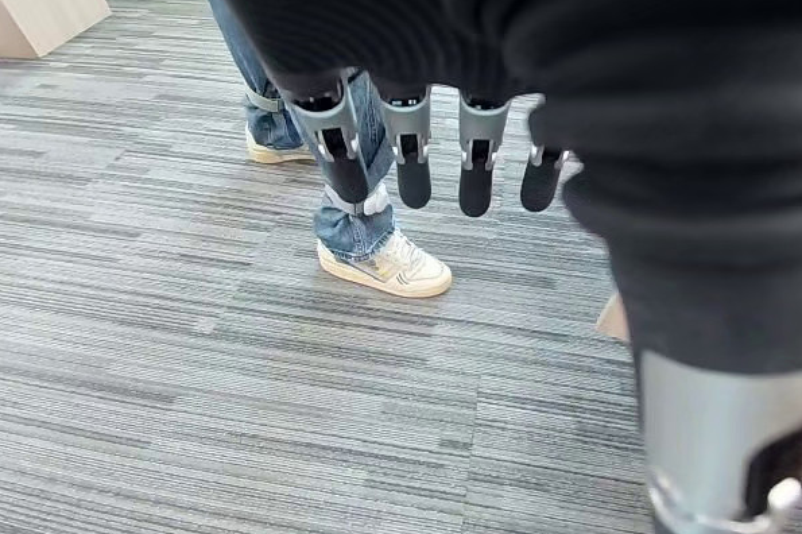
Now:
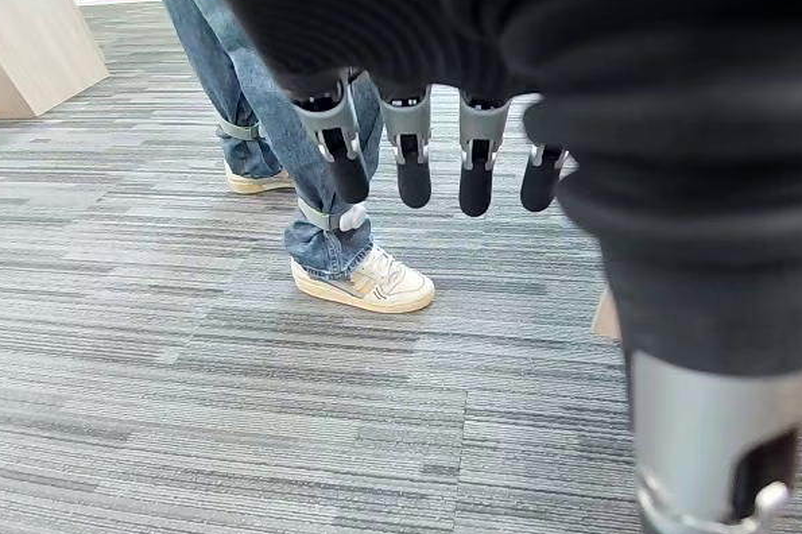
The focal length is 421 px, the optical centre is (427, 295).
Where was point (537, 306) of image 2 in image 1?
[545, 300]
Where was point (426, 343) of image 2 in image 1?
[443, 328]
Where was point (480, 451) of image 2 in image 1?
[490, 430]
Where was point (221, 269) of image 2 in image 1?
[247, 241]
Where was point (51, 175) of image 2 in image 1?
[65, 127]
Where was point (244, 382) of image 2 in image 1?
[278, 355]
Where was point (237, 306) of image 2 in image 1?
[266, 281]
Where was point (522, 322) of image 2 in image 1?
[531, 314]
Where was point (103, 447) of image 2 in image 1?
[151, 408]
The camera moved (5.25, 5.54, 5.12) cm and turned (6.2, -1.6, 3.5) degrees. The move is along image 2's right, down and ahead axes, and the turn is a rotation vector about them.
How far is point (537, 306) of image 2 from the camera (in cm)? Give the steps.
In image 1: (545, 300)
Lens distortion: small
Corrected for the turn = (545, 300) rotated by (-6.2, 1.6, -3.5) degrees = (560, 338)
Disparity in y = 338 − 306 = 32 px
Pixels from centre = 338 − 295 = 43 px
Depth = (focal length × move down − pixels from centre × move ahead) ÷ disparity = (421 × 5.54 − 43 × 5.12) ÷ 32 = (2332.34 − 220.16) ÷ 32 = 2112.18 ÷ 32 = 66.0 cm
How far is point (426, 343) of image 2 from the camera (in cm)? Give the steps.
In image 1: (443, 328)
Lens distortion: small
Corrected for the turn = (443, 328) rotated by (-6.2, 1.6, -3.5) degrees = (459, 373)
Disparity in x = 459 − 426 = 33 px
Pixels from centre = 459 − 427 = 32 px
Depth = (focal length × move right − pixels from centre × move ahead) ÷ disparity = (421 × 5.25 − 32 × 5.12) ÷ 33 = (2210.25 − 163.84) ÷ 33 = 2046.41 ÷ 33 = 62.0 cm
